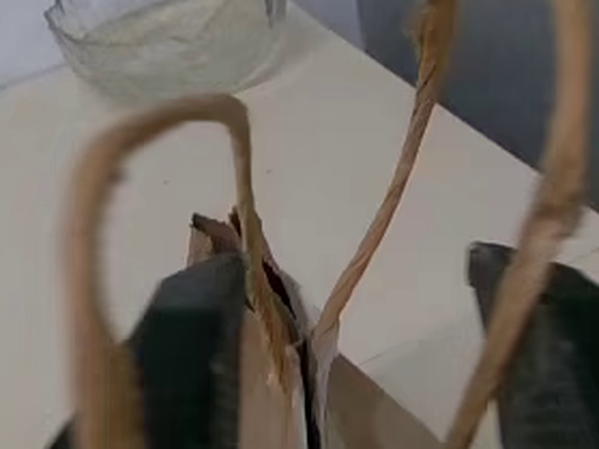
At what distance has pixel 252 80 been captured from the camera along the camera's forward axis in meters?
0.600

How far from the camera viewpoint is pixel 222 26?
604mm

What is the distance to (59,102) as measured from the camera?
0.642 meters

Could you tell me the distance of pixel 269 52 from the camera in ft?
1.979

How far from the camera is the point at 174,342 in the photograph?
0.243ft

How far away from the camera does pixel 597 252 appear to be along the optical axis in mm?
386

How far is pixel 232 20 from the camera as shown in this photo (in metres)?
0.610

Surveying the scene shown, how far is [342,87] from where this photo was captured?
57.0 centimetres
